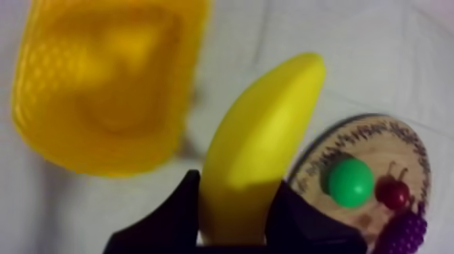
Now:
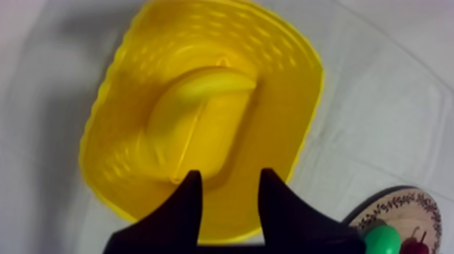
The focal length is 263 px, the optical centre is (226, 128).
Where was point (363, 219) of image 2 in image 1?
[324, 153]
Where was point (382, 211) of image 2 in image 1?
[346, 143]
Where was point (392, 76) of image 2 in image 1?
out of view
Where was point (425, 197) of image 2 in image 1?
[400, 126]
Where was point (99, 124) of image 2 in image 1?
[24, 80]
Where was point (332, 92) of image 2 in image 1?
[261, 18]
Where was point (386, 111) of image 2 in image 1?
[332, 33]
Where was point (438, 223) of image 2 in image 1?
[423, 157]
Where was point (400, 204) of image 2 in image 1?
[368, 135]
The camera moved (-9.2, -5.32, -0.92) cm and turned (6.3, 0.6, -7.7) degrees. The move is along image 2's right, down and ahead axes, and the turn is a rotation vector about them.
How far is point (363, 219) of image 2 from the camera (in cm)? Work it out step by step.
Same point in image 1: (324, 153)
Lens distortion: too large to triangulate
Depth ≈ 35.3 cm
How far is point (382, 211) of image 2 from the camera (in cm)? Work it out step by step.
Same point in image 1: (346, 143)
Lens distortion: too large to triangulate
Depth ≈ 35.8 cm
